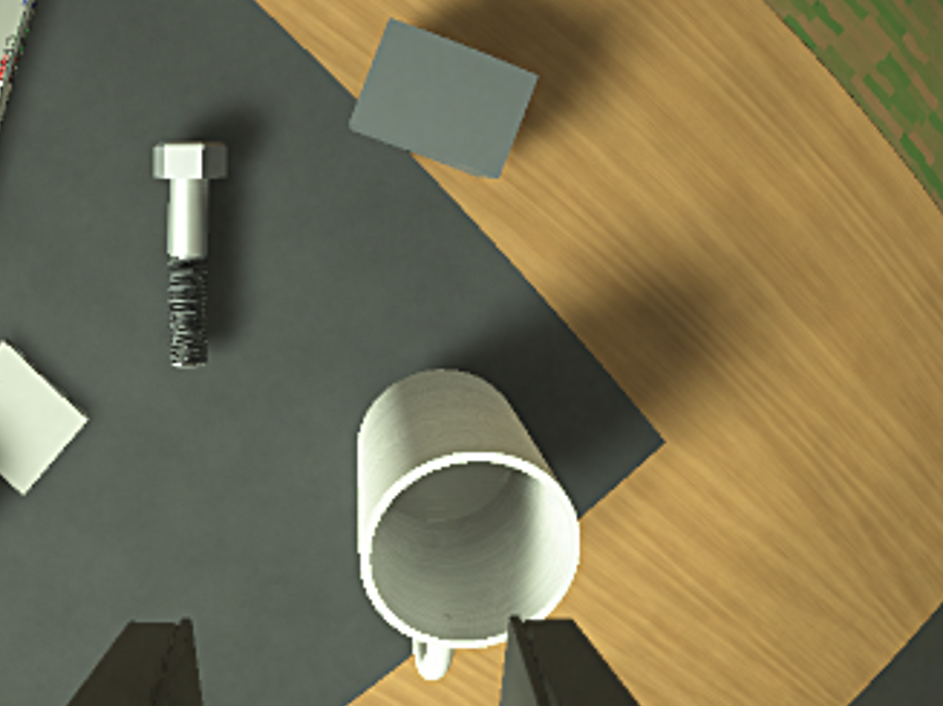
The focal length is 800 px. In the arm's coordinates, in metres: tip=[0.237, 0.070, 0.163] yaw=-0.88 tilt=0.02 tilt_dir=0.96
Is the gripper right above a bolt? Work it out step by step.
Bolt: pixel (188, 240)
Where the gripper would land: (351, 302)
Gap right in the image: about -0.062 m
Gap up in the image: about 0.028 m
Image right, in the arm's axes = (cos(yaw), sin(yaw)) = (cos(-0.88), sin(-0.88)) = (0.637, -0.771)
Image up, in the arm's axes = (-sin(yaw), cos(yaw)) = (0.771, 0.637)
Move = gap right * image right + gap up * image up = -0.062 * (0.637, -0.771) + 0.028 * (0.771, 0.637) = (-0.018, 0.066) m
Target = tip + move = (0.237, 0.070) + (-0.018, 0.066) = (0.219, 0.136) m
Distance to move = sqrt((-0.018)^2 + 0.066^2) = 0.068 m
Lined up (within 0.02 m)? 0.068 >= 0.02, so no
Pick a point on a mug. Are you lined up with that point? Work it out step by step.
Mug: pixel (457, 517)
Where the gripper would land: (351, 302)
Gap right in the image: about 0.047 m
Gap up in the image: about -0.096 m
Image right, in the arm's axes = (cos(yaw), sin(yaw)) = (cos(-0.88), sin(-0.88)) = (0.637, -0.771)
Image up, in the arm's axes = (-sin(yaw), cos(yaw)) = (0.771, 0.637)
Move = gap right * image right + gap up * image up = 0.047 * (0.637, -0.771) + (-0.096) * (0.771, 0.637) = (-0.044, -0.097) m
Target = tip + move = (0.237, 0.070) + (-0.044, -0.097) = (0.193, -0.027) m
Distance to move = sqrt((-0.044)^2 + (-0.097)^2) = 0.107 m
Lined up (within 0.02 m)? 0.107 >= 0.02, so no
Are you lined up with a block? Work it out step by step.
Block: pixel (442, 99)
Where the gripper would land: (351, 302)
Gap right in the image: about 0.031 m
Gap up in the image: about 0.078 m
Image right, in the arm's axes = (cos(yaw), sin(yaw)) = (cos(-0.88), sin(-0.88)) = (0.637, -0.771)
Image up, in the arm's axes = (-sin(yaw), cos(yaw)) = (0.771, 0.637)
Move = gap right * image right + gap up * image up = 0.031 * (0.637, -0.771) + 0.078 * (0.771, 0.637) = (0.080, 0.026) m
Target = tip + move = (0.237, 0.070) + (0.080, 0.026) = (0.317, 0.096) m
Distance to move = sqrt(0.080^2 + 0.026^2) = 0.084 m
Lined up (within 0.02 m)? 0.084 >= 0.02, so no
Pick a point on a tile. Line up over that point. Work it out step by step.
Tile: pixel (15, 416)
Where the gripper would land: (351, 302)
Gap right in the image: about -0.150 m
Gap up in the image: about -0.048 m
Image right, in the arm's axes = (cos(yaw), sin(yaw)) = (cos(-0.88), sin(-0.88)) = (0.637, -0.771)
Image up, in the arm's axes = (-sin(yaw), cos(yaw)) = (0.771, 0.637)
Move = gap right * image right + gap up * image up = -0.150 * (0.637, -0.771) + (-0.048) * (0.771, 0.637) = (-0.133, 0.085) m
Target = tip + move = (0.237, 0.070) + (-0.133, 0.085) = (0.104, 0.155) m
Distance to move = sqrt((-0.133)^2 + 0.085^2) = 0.158 m
Lined up to begin with (within 0.02 m)? 0.158 >= 0.02, so no
